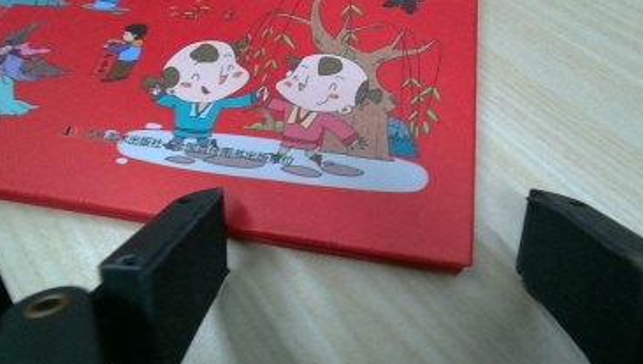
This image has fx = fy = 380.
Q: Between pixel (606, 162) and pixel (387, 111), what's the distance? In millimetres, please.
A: About 69mm
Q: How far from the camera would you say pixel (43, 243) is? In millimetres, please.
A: About 111mm
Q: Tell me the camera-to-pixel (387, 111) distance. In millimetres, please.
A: About 102mm
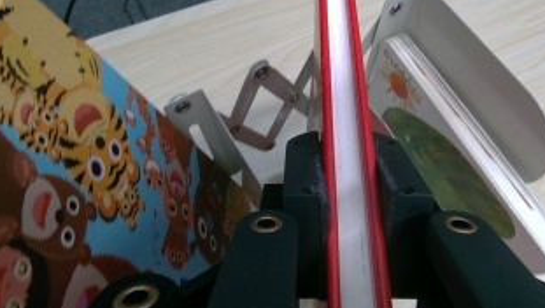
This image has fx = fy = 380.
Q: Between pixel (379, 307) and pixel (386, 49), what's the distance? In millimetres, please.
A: About 225mm
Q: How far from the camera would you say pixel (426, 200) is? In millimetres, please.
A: About 75mm
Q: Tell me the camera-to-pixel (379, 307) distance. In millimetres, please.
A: About 73mm
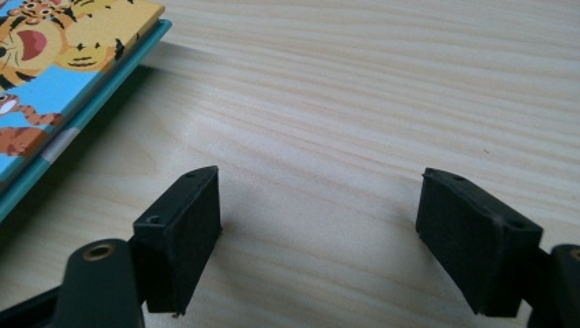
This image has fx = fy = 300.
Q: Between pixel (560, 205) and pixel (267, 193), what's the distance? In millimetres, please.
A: About 108mm
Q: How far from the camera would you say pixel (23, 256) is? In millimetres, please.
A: About 100mm
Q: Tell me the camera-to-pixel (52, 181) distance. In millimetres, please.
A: About 114mm
